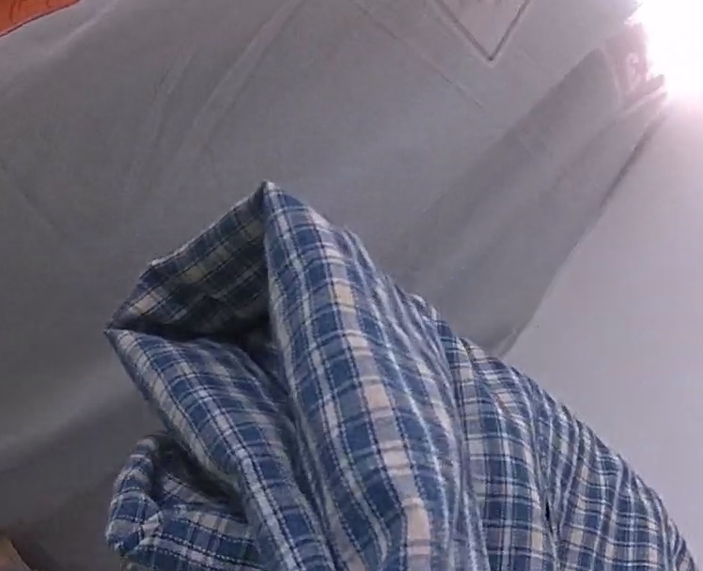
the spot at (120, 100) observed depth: 27.7 centimetres
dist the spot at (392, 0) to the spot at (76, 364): 23.0 centimetres
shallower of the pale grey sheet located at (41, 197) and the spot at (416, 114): The pale grey sheet located at (41, 197)
